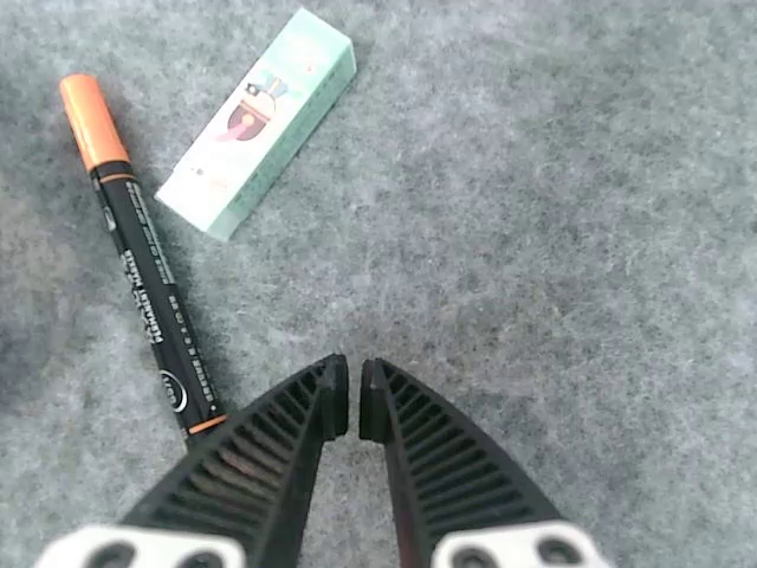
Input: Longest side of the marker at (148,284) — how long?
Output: 100 mm
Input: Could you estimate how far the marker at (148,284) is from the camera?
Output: 137 mm
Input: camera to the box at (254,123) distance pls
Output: 135 mm
